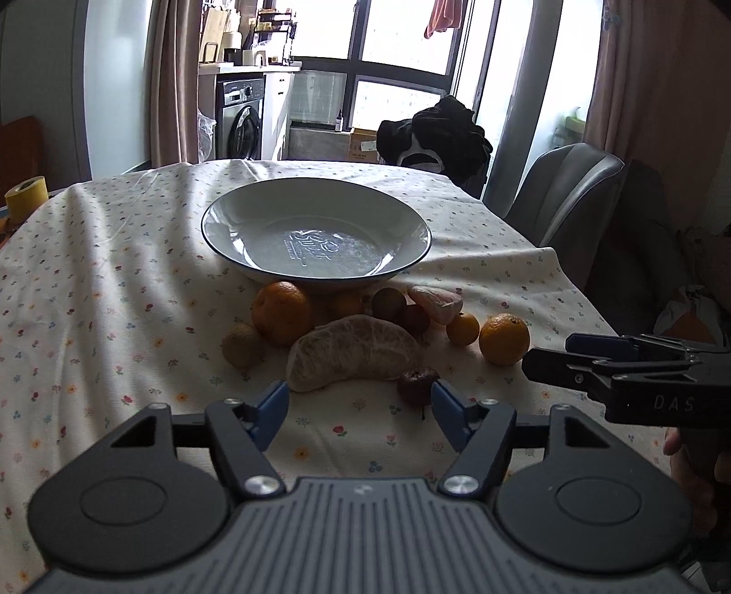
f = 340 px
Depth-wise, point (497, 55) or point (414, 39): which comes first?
point (497, 55)
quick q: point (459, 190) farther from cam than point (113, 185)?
yes
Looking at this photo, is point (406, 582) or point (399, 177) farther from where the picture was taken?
point (399, 177)
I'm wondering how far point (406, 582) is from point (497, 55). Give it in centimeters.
206.4 cm
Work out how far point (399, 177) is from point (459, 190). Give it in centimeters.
10.6 cm
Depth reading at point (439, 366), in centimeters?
22.6 cm
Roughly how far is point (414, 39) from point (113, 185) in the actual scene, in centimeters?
261.8 cm
